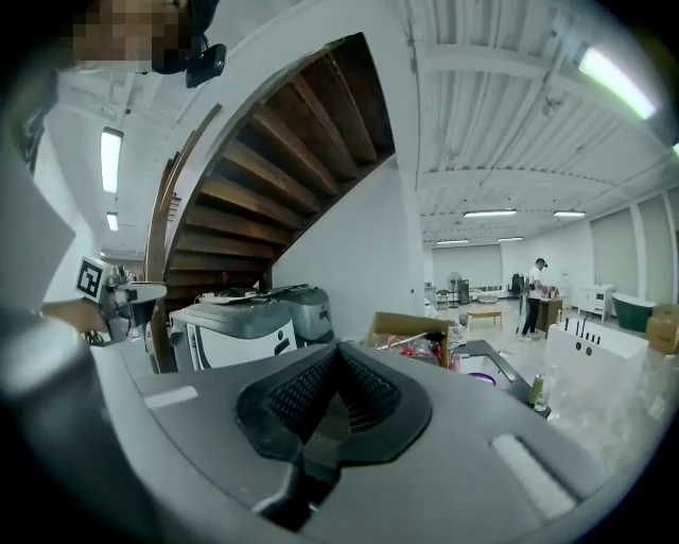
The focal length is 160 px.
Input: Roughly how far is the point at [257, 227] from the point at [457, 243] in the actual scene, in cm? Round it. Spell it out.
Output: Five hundred ninety centimetres
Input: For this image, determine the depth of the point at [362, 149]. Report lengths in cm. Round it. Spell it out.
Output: One hundred thirty centimetres
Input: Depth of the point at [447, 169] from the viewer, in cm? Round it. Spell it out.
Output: One hundred seventy-five centimetres
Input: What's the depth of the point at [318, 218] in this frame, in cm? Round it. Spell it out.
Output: One hundred seventy-six centimetres
